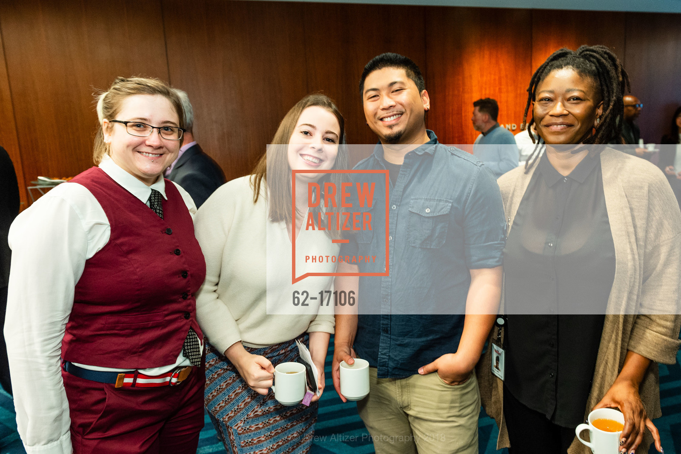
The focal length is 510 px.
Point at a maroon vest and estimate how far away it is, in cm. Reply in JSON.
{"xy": [136, 282], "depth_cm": 94.7}
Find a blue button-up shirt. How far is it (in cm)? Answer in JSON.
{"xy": [424, 255], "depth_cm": 113.3}
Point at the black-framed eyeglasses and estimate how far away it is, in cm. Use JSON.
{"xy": [150, 129], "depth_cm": 101.1}
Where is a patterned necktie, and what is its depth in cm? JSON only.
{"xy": [191, 336], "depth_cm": 105.2}
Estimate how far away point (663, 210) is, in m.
0.998
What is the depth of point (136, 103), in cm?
99.6
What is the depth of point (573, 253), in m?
1.043
